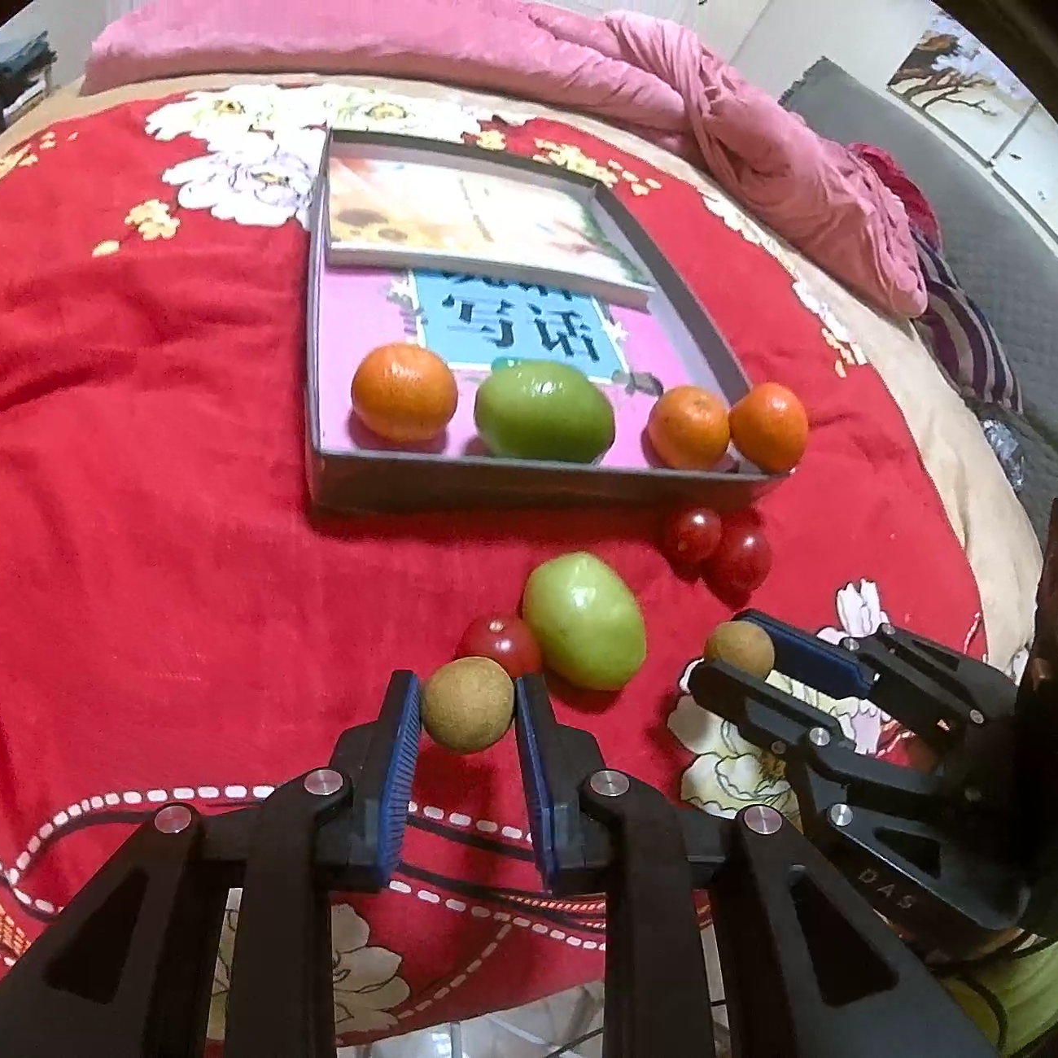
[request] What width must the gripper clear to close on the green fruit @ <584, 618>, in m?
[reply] I'd put it at 0.036 metres.
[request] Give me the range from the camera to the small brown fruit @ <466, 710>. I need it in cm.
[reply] Its depth is about 11.5 centimetres.
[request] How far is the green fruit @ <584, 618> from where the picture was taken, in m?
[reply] Looks like 0.161 metres.
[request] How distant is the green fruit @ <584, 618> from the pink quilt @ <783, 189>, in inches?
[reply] About 29.2 inches, straight-line.
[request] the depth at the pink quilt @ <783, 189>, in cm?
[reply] It's about 46.4 centimetres away.
